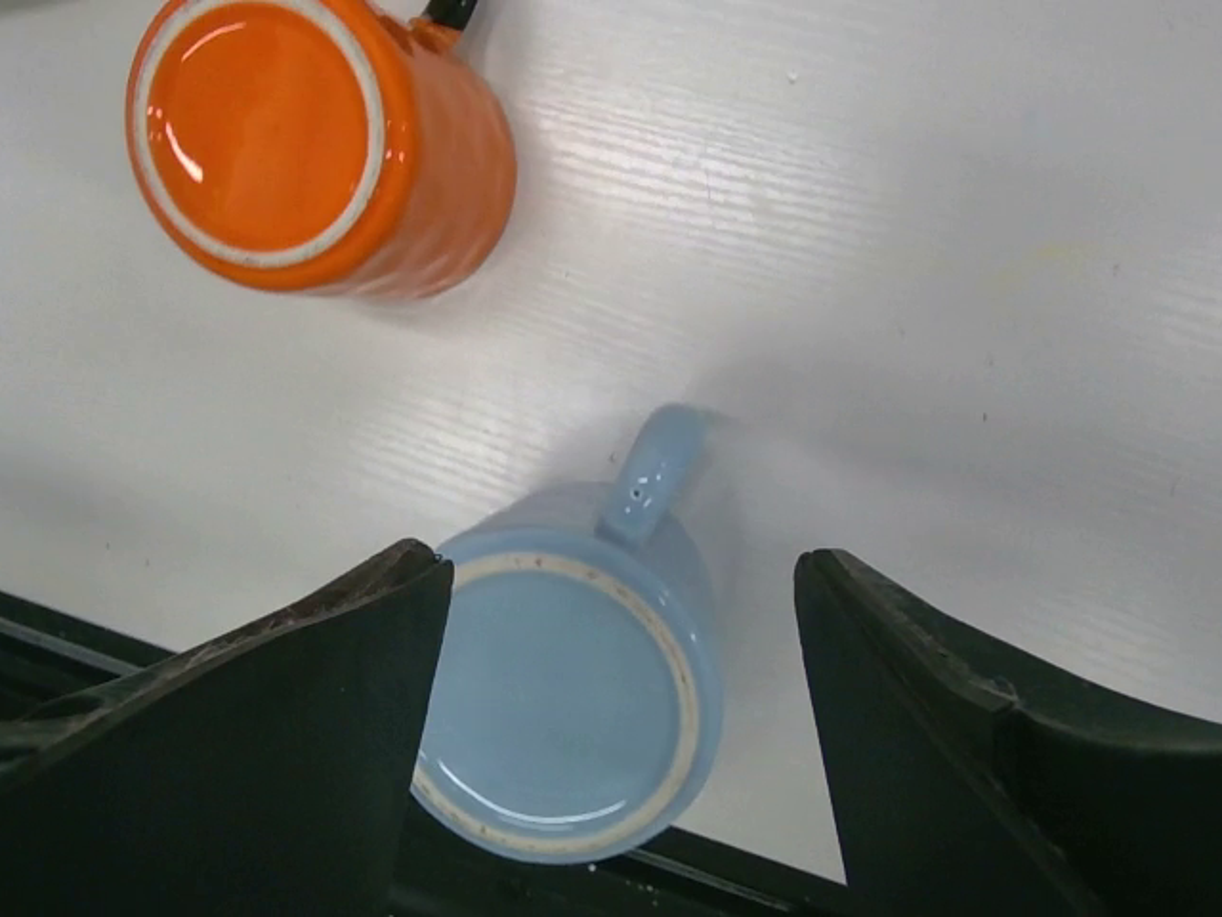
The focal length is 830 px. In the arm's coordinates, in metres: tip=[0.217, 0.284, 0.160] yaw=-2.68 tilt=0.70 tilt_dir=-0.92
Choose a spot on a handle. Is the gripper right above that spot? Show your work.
Handle: at (671, 440)
Going straight down, the gripper lands at: (689, 430)
Offset right in the image ≈ -0.006 m
Offset up in the image ≈ -0.004 m
Image right, in the arm's axes = (cos(yaw), sin(yaw)) = (cos(-2.68), sin(-2.68)) = (-0.895, -0.445)
Image up, in the arm's axes = (-sin(yaw), cos(yaw)) = (0.445, -0.895)
Move = offset right × image right + offset up × image up = -0.006 × (-0.895, -0.445) + (-0.004) × (0.445, -0.895) = (0.004, 0.006) m
Goal = tip + move = (0.217, 0.284) + (0.004, 0.006) = (0.221, 0.290) m
Length of the move = √(0.004² + 0.006²) = 0.007 m
Lined up (within 0.02 m)? 0.007 < 0.02, so yes
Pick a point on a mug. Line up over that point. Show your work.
Mug: at (569, 744)
Going straight down, the gripper lands at: (689, 430)
Offset right in the image ≈ -0.025 m
Offset up in the image ≈ -0.077 m
Image right, in the arm's axes = (cos(yaw), sin(yaw)) = (cos(-2.68), sin(-2.68)) = (-0.895, -0.445)
Image up, in the arm's axes = (-sin(yaw), cos(yaw)) = (0.445, -0.895)
Move = offset right × image right + offset up × image up = -0.025 × (-0.895, -0.445) + (-0.077) × (0.445, -0.895) = (-0.012, 0.080) m
Goal = tip + move = (0.217, 0.284) + (-0.012, 0.080) = (0.205, 0.364) m
Length of the move = √((-0.012)² + 0.080²) = 0.081 m
Lined up before moving (within 0.02 m)? 0.081 ≥ 0.02, so no
